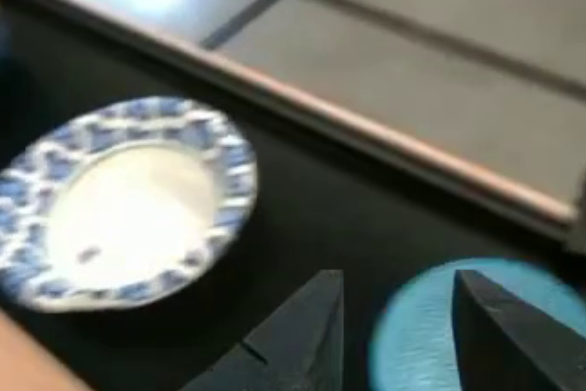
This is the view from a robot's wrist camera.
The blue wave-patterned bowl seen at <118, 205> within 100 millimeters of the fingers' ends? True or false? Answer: False
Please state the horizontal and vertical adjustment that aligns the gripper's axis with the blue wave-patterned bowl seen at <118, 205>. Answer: 170 millimeters left, then 83 millimeters down
